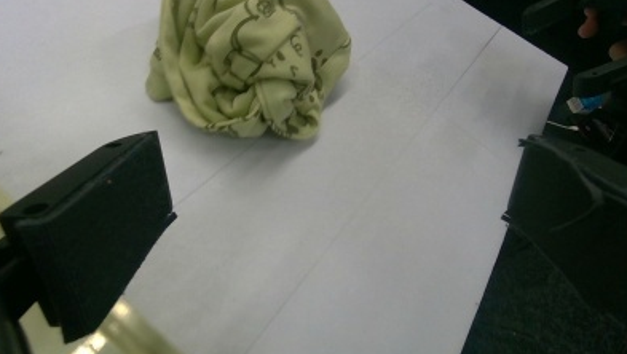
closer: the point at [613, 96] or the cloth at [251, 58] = The cloth at [251, 58].
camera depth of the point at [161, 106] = 26 centimeters.
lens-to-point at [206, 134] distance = 25 centimeters.
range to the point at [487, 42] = 45 centimeters.
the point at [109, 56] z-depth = 27 centimeters.
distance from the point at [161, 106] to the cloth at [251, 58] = 9 centimeters.
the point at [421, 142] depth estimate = 32 centimeters.
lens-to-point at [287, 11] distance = 22 centimeters.
